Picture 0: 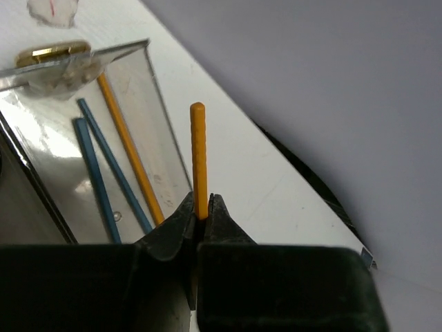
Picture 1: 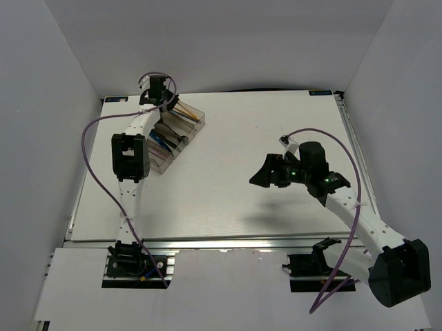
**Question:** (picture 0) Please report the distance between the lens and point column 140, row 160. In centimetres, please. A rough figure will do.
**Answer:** 22 centimeters

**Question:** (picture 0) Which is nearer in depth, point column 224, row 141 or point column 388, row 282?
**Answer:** point column 224, row 141

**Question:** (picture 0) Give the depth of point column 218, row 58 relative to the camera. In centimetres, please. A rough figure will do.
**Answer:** 24 centimeters

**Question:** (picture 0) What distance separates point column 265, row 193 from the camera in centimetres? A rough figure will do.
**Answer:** 34 centimeters

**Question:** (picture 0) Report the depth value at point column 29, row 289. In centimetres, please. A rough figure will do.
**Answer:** 3 centimeters

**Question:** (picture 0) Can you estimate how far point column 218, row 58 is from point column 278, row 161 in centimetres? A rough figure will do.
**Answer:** 16 centimeters

